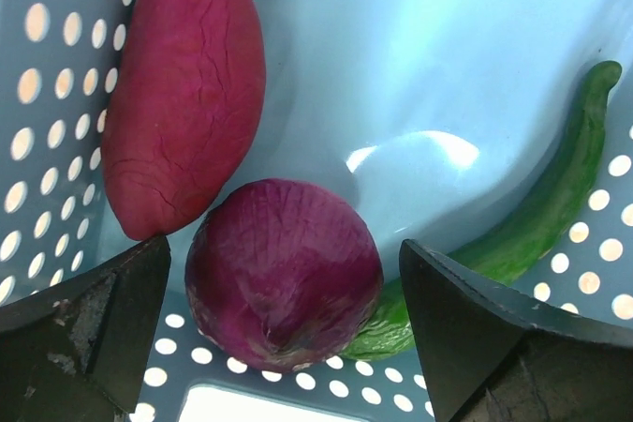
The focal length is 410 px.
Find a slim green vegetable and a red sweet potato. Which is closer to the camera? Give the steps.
Slim green vegetable: pixel (512, 246), depth ≈ 16.6 cm
Red sweet potato: pixel (187, 97), depth ≈ 12.3 cm
Comparison: 12.3 < 16.6
Answer: red sweet potato
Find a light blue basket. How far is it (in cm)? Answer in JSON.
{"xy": [427, 63], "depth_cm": 16.2}
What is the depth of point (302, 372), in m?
0.169
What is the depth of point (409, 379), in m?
0.186
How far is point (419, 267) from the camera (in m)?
0.127
